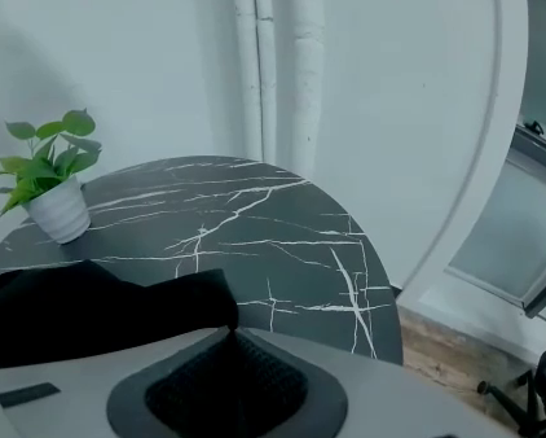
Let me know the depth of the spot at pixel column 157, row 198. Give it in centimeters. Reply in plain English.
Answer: From where the picture was taken, the spot at pixel column 157, row 198 is about 33.6 centimeters away.
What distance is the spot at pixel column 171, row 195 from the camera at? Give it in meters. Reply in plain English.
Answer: The spot at pixel column 171, row 195 appears at a camera distance of 0.346 meters.
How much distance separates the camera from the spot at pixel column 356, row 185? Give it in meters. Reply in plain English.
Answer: In camera coordinates, the spot at pixel column 356, row 185 has a depth of 0.717 meters.
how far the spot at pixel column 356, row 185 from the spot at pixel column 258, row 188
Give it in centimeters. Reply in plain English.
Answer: Measured point to point, the spot at pixel column 356, row 185 and the spot at pixel column 258, row 188 are 49.1 centimeters apart.
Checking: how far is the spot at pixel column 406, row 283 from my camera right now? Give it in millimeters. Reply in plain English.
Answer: The range from the camera to the spot at pixel column 406, row 283 is 896 millimeters.
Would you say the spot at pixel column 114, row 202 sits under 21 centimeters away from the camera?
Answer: no
